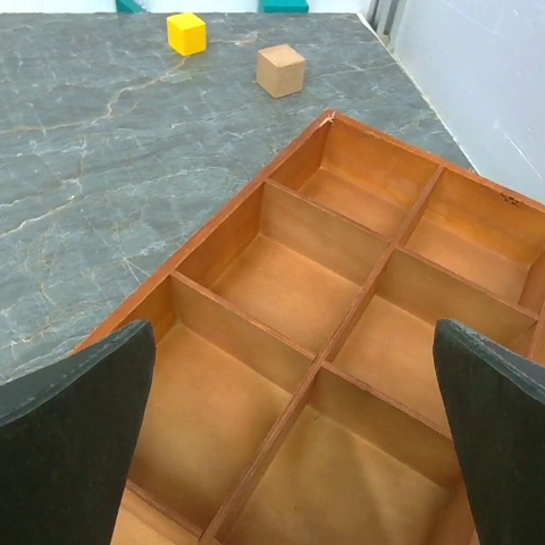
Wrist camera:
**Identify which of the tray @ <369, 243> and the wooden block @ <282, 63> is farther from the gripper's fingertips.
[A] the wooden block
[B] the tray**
A

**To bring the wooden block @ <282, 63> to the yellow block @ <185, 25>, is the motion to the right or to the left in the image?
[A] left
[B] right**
A

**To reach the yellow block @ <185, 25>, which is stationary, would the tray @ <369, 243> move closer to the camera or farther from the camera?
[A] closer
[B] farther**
B

